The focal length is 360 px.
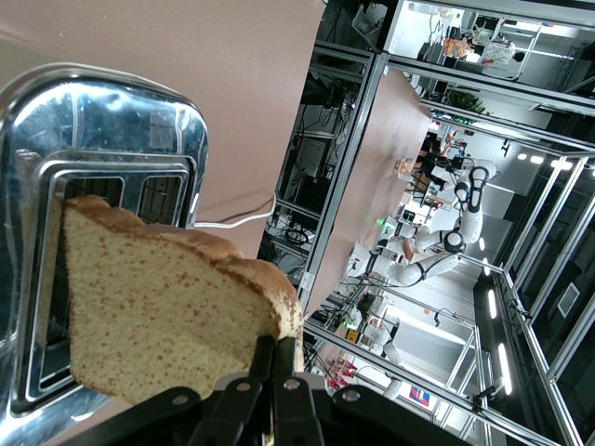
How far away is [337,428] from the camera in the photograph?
10.7 centimetres

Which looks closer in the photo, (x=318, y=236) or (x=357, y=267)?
(x=318, y=236)

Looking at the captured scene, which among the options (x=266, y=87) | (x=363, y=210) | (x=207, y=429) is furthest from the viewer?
(x=363, y=210)

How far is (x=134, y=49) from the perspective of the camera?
39.3cm

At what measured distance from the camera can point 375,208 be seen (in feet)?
7.427

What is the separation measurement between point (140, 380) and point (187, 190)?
5.36 inches

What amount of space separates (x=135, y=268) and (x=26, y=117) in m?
0.083

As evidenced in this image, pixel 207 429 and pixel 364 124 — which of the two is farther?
pixel 364 124

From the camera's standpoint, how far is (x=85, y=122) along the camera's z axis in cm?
18.2

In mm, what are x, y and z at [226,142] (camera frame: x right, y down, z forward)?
(-125, -139, 611)

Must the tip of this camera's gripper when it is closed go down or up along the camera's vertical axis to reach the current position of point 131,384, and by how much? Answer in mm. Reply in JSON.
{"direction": "down", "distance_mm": 31}

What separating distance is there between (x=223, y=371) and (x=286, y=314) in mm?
49

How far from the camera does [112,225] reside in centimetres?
18.3

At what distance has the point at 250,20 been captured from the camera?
549 mm

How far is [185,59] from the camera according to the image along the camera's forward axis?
1.517 ft

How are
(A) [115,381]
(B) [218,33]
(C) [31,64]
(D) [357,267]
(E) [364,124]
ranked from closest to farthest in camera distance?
(A) [115,381], (C) [31,64], (B) [218,33], (E) [364,124], (D) [357,267]

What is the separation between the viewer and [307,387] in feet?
0.376

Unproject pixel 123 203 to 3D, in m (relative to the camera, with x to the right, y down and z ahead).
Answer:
(-0.111, -0.013, 0.225)

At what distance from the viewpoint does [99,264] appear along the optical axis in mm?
190

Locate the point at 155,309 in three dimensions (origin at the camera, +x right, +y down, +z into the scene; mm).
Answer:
(-73, 43, 182)

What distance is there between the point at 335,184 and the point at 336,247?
362 mm

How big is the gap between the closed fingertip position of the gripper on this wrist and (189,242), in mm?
66

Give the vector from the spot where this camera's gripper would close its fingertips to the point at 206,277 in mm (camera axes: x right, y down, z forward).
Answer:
(-32, -36, 1)

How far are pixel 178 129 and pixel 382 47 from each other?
1273mm

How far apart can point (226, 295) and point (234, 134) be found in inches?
19.81

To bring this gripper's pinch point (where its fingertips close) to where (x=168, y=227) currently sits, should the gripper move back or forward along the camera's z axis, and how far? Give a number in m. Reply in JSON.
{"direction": "forward", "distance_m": 0.024}

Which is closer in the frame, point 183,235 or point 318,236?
point 183,235
